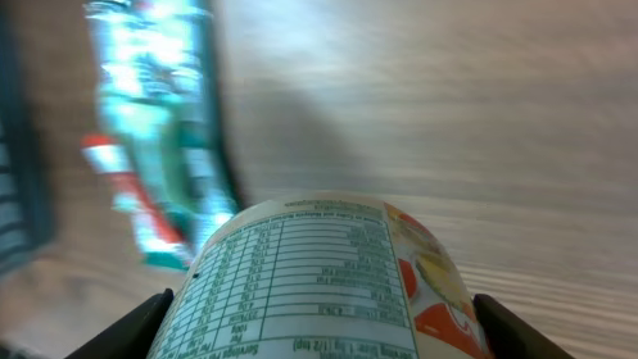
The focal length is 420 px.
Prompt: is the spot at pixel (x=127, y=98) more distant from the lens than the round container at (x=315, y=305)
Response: yes

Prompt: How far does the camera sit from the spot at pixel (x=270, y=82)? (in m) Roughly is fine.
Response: 0.32

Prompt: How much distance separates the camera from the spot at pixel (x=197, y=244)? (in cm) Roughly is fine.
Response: 39

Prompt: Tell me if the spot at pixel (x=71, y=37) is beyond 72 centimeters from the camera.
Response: no

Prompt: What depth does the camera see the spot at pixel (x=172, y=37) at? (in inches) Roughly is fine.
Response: 13

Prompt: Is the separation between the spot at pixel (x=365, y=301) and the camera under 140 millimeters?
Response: yes

